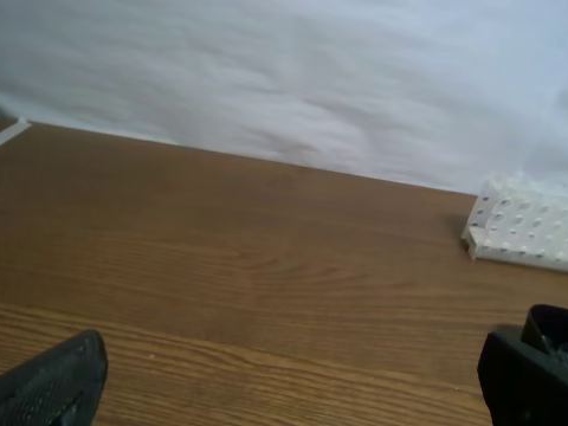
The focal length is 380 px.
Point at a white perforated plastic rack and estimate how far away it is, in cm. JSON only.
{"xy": [543, 225], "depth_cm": 43.4}
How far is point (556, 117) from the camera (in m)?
0.552
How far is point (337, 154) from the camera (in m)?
0.620
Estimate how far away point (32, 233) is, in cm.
39.7
